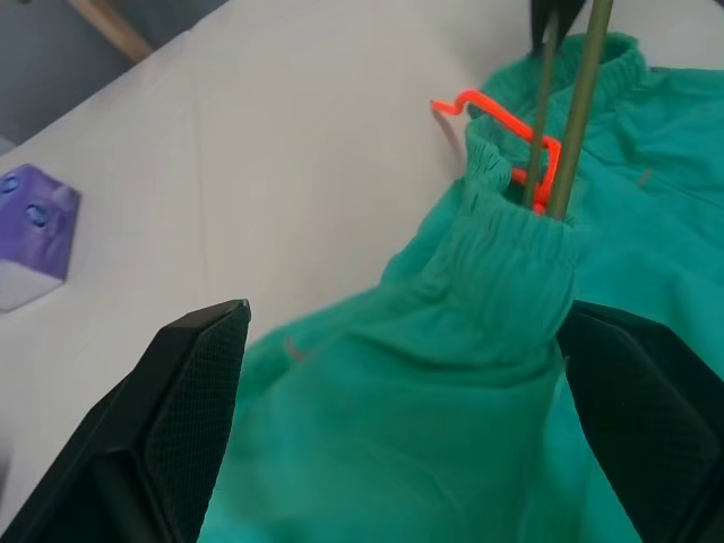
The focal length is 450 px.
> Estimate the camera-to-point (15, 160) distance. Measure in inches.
23.0
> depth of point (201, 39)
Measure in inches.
20.3
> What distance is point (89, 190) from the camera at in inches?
18.9
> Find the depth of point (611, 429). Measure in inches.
3.1
